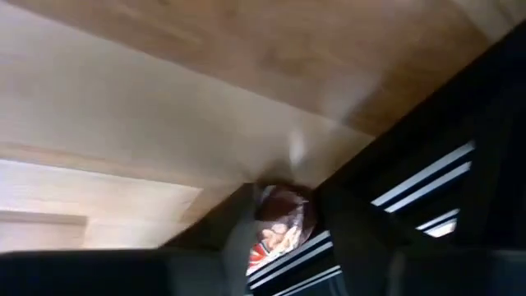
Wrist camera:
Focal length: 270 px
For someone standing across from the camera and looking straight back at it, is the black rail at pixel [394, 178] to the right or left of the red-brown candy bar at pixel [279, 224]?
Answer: Left.
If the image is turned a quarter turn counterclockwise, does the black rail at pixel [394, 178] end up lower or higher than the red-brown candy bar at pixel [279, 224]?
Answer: Higher.
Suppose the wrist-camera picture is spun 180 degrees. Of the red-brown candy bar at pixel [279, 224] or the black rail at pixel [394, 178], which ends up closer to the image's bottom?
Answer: The black rail.
